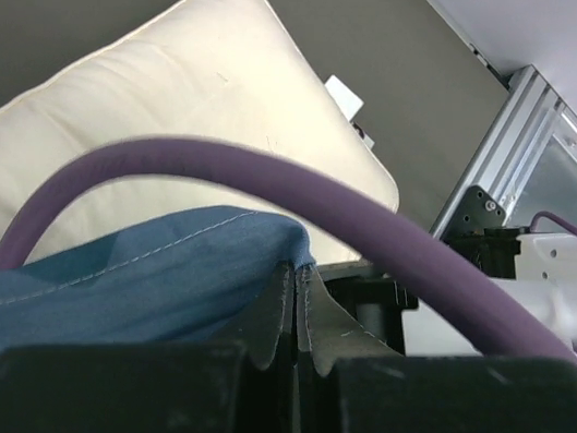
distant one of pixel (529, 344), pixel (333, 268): pixel (333, 268)
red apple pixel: no red apple visible
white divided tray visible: nope
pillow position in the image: (178, 107)
